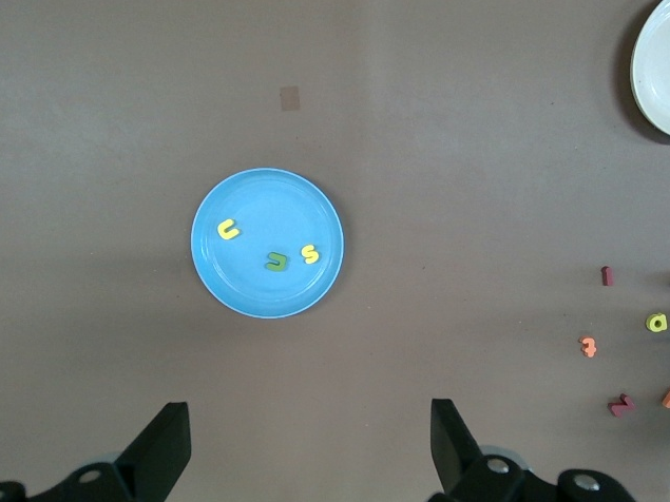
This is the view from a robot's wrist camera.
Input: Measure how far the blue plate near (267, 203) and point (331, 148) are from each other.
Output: 0.111 meters
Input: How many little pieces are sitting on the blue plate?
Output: There are three small pieces on the blue plate.
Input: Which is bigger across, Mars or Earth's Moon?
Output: Mars, by roughly double.
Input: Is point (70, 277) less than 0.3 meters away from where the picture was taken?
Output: No
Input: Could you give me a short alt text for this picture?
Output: A top-down view of a blue plate holding small colourful letter-like shapes, with more shapes scattered to the right and black gripper parts at the bottom.
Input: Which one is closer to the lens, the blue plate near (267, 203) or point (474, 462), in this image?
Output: Point (474, 462)
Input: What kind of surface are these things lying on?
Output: They're lying on a plain, flat, greyish-brown surface with a few small specks and marks.
